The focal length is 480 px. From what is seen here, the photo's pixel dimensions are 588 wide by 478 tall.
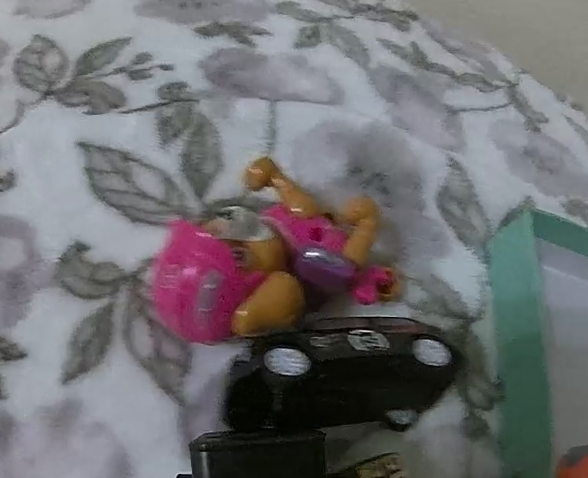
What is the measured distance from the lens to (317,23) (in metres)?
0.26

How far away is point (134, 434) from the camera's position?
12.7 centimetres

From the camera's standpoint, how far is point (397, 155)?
8.29 inches

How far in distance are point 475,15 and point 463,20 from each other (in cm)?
1.1

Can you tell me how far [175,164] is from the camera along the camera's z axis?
181 millimetres

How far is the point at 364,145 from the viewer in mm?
208

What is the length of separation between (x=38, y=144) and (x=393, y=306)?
0.496ft

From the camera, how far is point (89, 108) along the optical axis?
0.19m

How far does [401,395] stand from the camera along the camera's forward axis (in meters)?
0.13

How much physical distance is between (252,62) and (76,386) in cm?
16.8

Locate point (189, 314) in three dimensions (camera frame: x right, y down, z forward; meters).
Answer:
(-0.028, 0.020, 0.126)

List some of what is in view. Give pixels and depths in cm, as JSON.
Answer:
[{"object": "black toy car", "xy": [340, 376], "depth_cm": 12.4}]

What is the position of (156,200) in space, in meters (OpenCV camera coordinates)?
(-0.049, -0.015, 0.171)

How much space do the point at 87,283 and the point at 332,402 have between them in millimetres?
87

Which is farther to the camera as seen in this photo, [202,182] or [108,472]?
[202,182]

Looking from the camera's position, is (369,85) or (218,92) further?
(369,85)

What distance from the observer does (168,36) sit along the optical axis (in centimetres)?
22.4

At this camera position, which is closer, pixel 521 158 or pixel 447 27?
pixel 521 158
